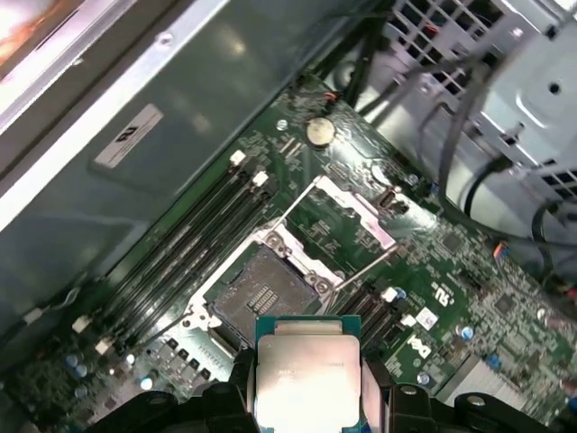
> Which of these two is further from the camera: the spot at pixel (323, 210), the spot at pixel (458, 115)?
the spot at pixel (323, 210)
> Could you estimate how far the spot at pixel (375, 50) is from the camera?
26.8 centimeters
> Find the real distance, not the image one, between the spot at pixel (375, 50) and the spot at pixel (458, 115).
10.8 centimeters
